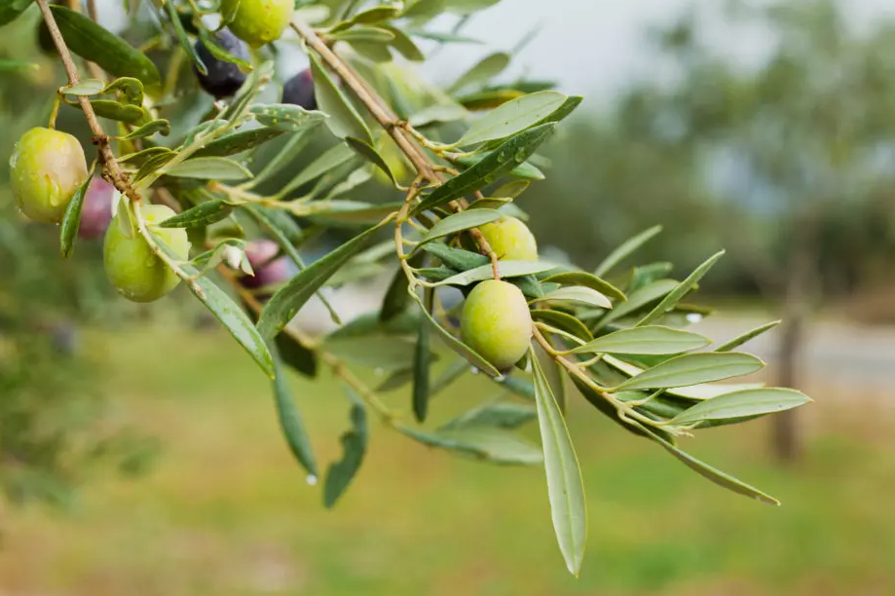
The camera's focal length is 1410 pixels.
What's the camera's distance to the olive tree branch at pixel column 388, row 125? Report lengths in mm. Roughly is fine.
~316 mm
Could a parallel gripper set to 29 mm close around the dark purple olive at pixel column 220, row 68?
yes
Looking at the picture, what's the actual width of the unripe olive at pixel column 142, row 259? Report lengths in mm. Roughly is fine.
~18 mm
